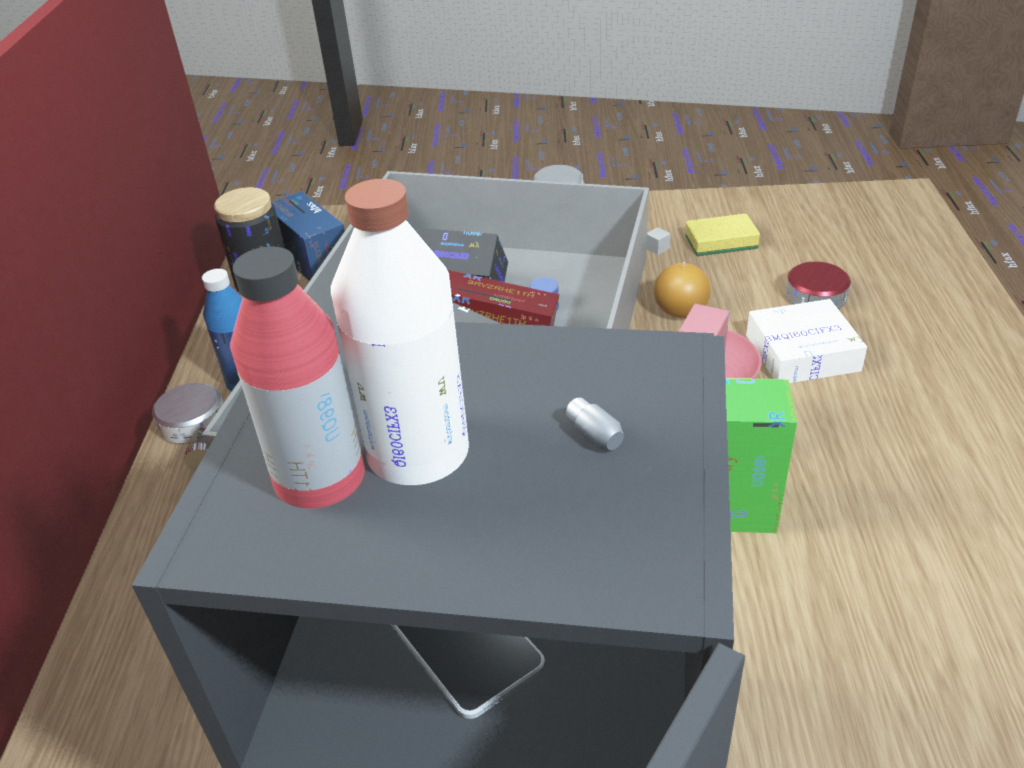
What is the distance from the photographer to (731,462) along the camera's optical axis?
0.96 m

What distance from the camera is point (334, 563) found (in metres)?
0.52

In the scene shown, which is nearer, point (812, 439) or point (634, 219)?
point (812, 439)

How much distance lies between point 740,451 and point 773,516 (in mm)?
103

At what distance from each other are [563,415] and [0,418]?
26.13 inches

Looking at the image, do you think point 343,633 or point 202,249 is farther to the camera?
point 202,249

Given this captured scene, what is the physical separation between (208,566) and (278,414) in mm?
95

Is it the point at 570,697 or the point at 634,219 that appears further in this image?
the point at 634,219

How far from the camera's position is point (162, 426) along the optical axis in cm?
117.0

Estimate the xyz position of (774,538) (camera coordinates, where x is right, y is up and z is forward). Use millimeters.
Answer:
(280, -165, 1018)

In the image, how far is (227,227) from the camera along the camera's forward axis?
4.429ft

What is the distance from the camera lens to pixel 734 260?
1.43m

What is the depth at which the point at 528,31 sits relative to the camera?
3.84 meters

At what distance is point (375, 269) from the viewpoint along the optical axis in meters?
0.48

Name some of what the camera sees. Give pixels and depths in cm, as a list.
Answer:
- can (186, 411): 118.1 cm
- block (658, 241): 144.2 cm

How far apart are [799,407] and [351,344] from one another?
0.80 m

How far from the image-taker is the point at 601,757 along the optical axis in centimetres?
62.4

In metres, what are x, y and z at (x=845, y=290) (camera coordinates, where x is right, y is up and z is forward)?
(0.457, 0.128, 1.305)
